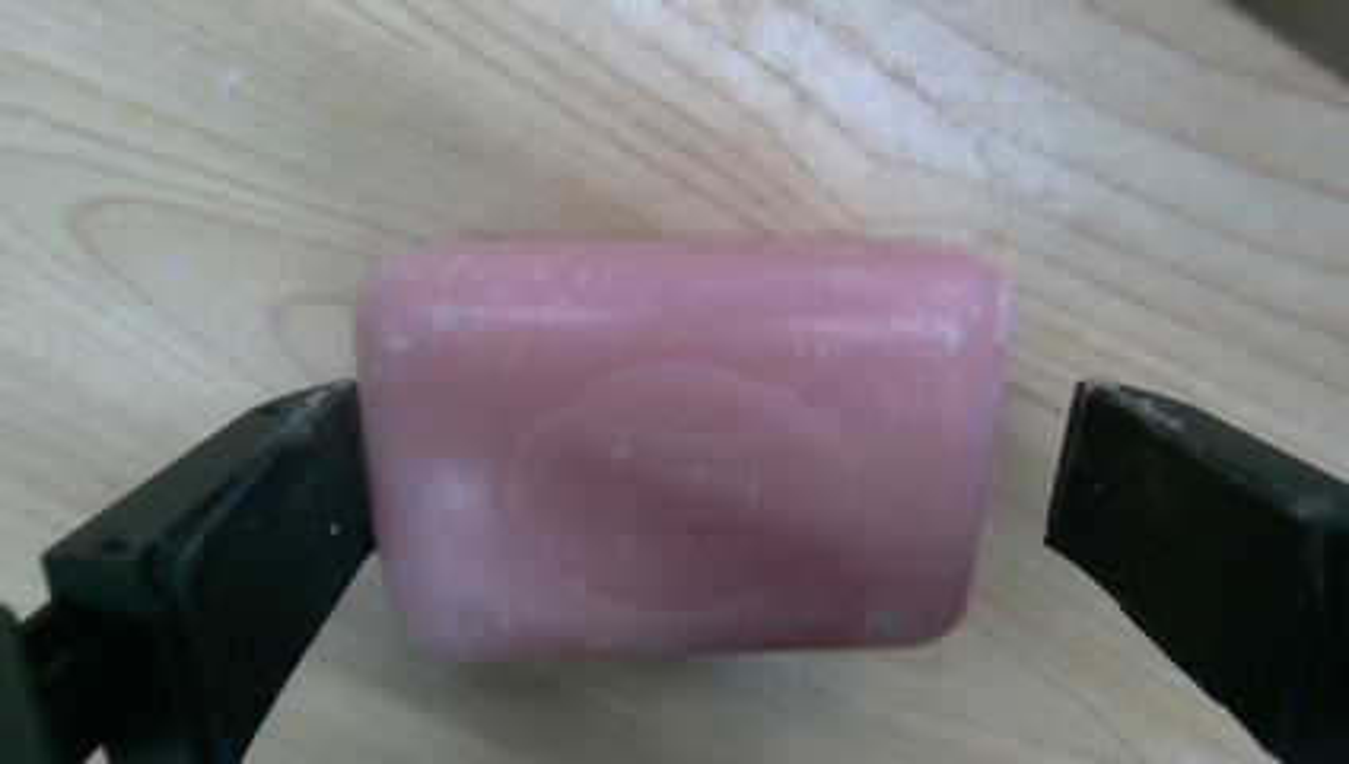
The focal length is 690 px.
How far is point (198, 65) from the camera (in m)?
0.094
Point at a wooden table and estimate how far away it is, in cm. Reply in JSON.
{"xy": [637, 132], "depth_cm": 9.7}
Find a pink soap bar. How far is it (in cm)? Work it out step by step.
Pixel: (685, 447)
Edges: (367, 450), (991, 450)
Apparent size = 991 - 367 = 624 px
True size ≈ 6.6 cm
Distance from the camera = focal length · true size / apparent size = 690 · 6.6 / 624 = 7.3 cm
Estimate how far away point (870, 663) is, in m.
0.124
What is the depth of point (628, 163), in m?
0.099
